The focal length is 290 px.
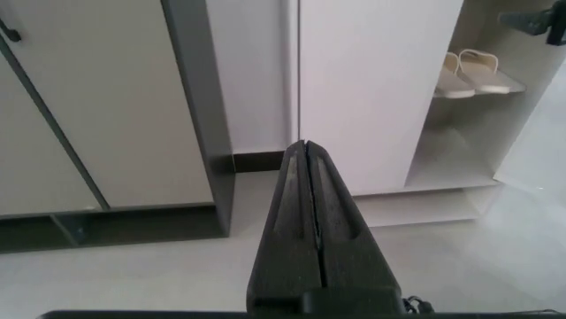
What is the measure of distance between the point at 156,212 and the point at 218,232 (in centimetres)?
20.0

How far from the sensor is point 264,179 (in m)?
1.00

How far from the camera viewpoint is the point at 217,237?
81.9cm

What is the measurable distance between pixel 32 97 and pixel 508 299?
43.42 inches

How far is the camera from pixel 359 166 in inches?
26.88

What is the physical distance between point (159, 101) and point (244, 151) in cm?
47.2

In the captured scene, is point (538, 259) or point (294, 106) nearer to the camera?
point (294, 106)

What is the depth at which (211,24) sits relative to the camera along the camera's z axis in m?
0.73

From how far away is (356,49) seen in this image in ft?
1.66

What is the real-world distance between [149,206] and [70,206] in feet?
0.60

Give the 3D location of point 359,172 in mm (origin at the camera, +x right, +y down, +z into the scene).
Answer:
(186, 21, 696)

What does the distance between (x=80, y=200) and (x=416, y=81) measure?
0.79 m

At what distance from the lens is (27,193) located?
0.66 meters

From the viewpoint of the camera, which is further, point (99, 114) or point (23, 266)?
point (23, 266)

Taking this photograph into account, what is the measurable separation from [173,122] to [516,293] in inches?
35.27

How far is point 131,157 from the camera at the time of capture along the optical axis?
614 millimetres

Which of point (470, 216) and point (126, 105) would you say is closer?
point (126, 105)

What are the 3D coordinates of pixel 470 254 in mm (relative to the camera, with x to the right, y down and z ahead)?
(513, 247, 780)

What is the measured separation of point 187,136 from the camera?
59.4 centimetres

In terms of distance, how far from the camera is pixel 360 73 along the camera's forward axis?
0.53m

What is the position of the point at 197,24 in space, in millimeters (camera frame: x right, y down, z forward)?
(-174, -288, 599)
